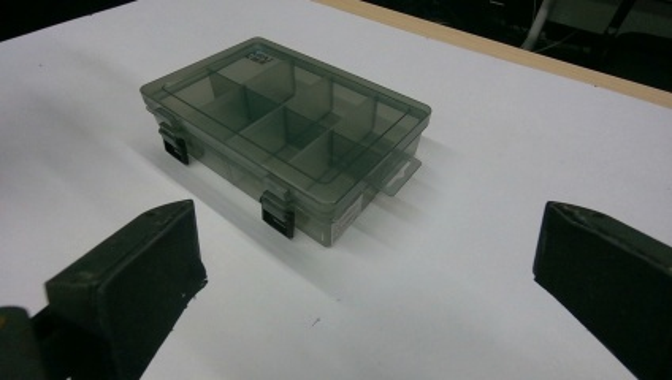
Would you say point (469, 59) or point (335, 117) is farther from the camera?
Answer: point (469, 59)
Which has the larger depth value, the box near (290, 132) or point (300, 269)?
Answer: the box near (290, 132)
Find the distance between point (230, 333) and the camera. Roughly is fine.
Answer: approximately 0.20 meters
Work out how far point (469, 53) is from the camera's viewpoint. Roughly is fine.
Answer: approximately 0.42 meters
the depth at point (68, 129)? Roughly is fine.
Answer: approximately 0.32 meters
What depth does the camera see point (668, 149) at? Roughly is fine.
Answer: approximately 0.31 meters
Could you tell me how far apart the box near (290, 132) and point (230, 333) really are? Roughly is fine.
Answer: approximately 0.16 meters
